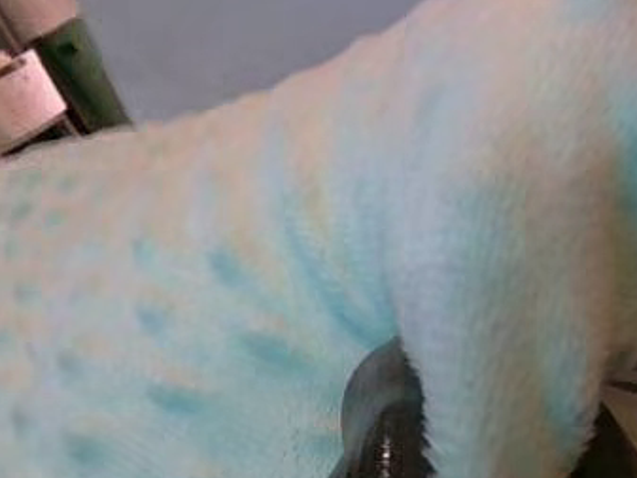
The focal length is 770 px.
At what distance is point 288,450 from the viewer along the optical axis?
0.100m

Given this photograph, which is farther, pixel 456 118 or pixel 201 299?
pixel 201 299

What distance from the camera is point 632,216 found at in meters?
0.074

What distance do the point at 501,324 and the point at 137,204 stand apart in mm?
100

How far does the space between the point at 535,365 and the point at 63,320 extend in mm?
106

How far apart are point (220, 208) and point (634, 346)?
0.240 ft

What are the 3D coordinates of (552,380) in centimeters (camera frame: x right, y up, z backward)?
(2.0, -1.2, -6.2)

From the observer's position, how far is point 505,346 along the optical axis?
0.063m

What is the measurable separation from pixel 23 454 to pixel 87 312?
26 millimetres

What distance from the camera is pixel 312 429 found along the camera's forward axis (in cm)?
10.1

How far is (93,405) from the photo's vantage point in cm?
12.5

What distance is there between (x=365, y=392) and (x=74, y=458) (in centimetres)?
6.7

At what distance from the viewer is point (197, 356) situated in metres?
0.118

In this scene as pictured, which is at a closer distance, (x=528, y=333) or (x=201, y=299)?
(x=528, y=333)

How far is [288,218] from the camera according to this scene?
117mm

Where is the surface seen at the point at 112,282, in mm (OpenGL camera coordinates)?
(-36, -8, -140)

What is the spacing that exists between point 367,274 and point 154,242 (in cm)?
5.2

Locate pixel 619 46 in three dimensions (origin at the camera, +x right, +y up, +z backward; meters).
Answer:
(0.030, 0.019, -0.076)

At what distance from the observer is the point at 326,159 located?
11.4 cm

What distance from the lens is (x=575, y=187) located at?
69mm

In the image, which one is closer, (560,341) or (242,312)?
(560,341)
